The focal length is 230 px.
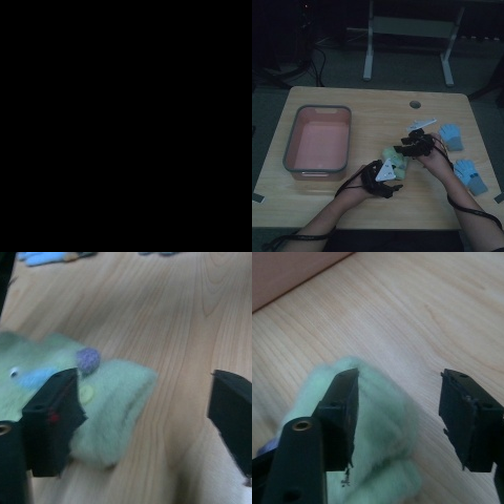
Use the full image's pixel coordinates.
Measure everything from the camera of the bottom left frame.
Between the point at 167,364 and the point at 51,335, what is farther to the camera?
the point at 51,335

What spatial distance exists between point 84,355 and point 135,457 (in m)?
0.079

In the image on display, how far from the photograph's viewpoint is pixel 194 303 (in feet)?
0.672

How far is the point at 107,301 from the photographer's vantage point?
0.753ft

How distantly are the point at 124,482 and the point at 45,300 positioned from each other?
8.28 inches

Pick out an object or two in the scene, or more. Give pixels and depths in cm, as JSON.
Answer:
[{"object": "purple pompom", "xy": [88, 359], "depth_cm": 16.4}]

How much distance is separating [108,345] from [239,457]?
137 millimetres

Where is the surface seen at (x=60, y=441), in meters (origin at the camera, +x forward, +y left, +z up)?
(0.077, 0.022, -0.022)

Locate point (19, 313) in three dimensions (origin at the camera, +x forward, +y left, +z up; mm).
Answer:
(247, 116, 71)

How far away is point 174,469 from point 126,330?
4.77 inches

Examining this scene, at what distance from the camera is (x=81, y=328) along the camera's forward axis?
0.699 feet

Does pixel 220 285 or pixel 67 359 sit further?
pixel 220 285

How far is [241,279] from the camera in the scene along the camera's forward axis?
21.3 centimetres

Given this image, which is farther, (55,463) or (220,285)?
(220,285)

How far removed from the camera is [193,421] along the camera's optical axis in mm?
142

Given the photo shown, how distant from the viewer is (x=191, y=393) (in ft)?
0.503

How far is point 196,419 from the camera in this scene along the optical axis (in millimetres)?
142

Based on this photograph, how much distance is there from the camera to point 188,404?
0.488 feet
